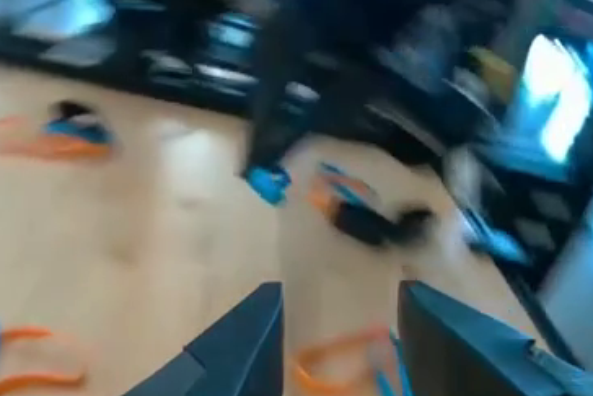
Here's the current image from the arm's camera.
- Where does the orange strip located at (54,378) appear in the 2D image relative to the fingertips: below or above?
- In the 2D image, the orange strip located at (54,378) is below the fingertips.
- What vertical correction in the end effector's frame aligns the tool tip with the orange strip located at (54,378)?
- Move 0.095 m down.
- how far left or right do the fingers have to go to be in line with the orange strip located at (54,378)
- I'd say 0.118 m to the left.
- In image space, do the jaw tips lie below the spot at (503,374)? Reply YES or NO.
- NO.
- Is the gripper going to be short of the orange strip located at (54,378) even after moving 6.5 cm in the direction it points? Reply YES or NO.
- YES.
